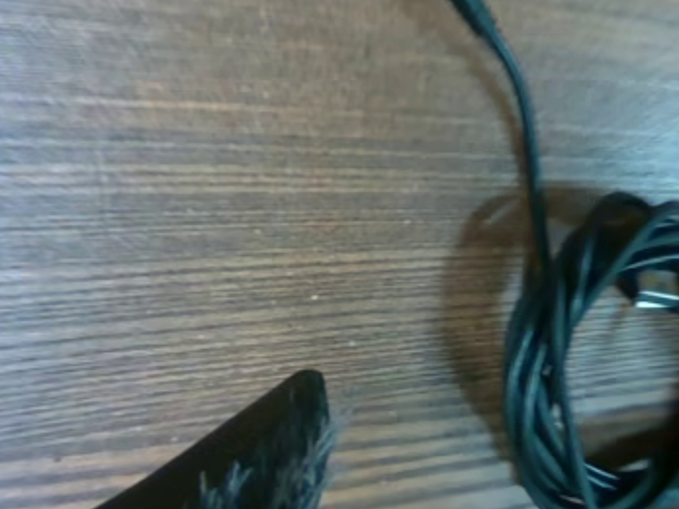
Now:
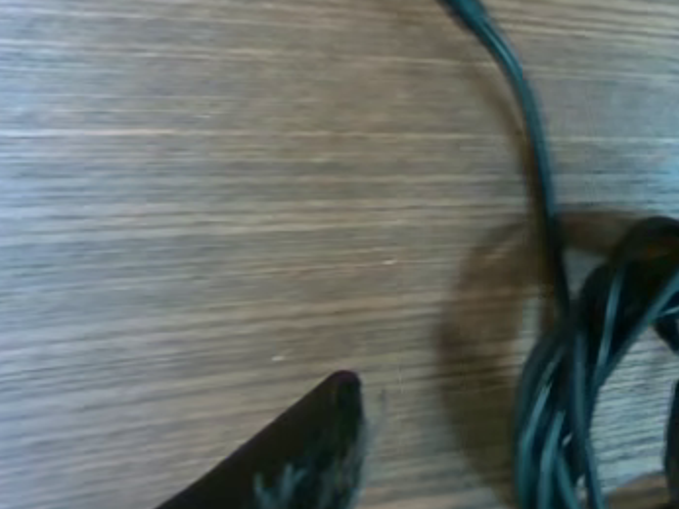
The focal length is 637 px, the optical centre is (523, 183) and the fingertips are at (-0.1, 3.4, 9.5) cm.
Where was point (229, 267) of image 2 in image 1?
[280, 219]
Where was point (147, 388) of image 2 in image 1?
[212, 316]
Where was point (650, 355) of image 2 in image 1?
[612, 310]
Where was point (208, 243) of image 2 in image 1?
[263, 199]
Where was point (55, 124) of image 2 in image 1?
[148, 97]
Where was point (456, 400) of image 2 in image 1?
[455, 340]
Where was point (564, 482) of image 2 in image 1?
[544, 410]
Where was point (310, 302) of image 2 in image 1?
[342, 252]
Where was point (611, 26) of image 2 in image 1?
[588, 37]
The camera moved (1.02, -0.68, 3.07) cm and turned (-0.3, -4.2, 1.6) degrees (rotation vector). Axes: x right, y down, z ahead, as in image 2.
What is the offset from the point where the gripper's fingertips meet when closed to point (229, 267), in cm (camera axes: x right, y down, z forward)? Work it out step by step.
In image 1: (280, 219)
Lens distortion: small
Without the rotation = (280, 219) rotated by (0.3, 4.2, -1.6) degrees = (333, 221)
Disparity in x = 333 - 229 = 104 px
Pixels from centre = 333 - 523 = -190 px
Depth = (focal length · move right - pixels from centre · move ahead) / disparity = (637 · 1.02 - (-190) · 3.07) / 104 = (649.74 - (-583.3)) / 104 = 1233.04 / 104 = 11.9 cm
Right of the camera = (x - centre x) · depth / focal length = (229 - 523) · 11.9 / 637 = -5.5 cm
Down from the camera = (y - centre y) · depth / focal length = (267 - 183) · 11.9 / 637 = 1.6 cm
From the fingertips = (right, down, depth) - fingertips = (-5.5, 1.6, 11.9) - (-0.1, 3.4, 9.5) = (-5.4, -1.8, 2.4) cm
If I closed now, would that point be between the fingertips? no
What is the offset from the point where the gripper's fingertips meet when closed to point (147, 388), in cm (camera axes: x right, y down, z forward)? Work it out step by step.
In image 1: (212, 316)
Lens distortion: small
Without the rotation = (212, 316) rotated by (0.3, 4.2, -1.6) degrees = (272, 316)
Disparity in x = 272 - 147 = 125 px
Pixels from centre = 272 - 523 = -251 px
Depth = (focal length · move right - pixels from centre · move ahead) / disparity = (637 · 1.02 - (-251) · 3.07) / 125 = (649.74 - (-770.57)) / 125 = 1420.31 / 125 = 11.4 cm
Right of the camera = (x - centre x) · depth / focal length = (147 - 523) · 11.4 / 637 = -6.7 cm
Down from the camera = (y - centre y) · depth / focal length = (388 - 183) · 11.4 / 637 = 3.7 cm
From the fingertips = (right, down, depth) - fingertips = (-6.7, 3.7, 11.4) - (-0.1, 3.4, 9.5) = (-6.6, 0.3, 1.9) cm
If I closed now, would that point be between the fingertips? no
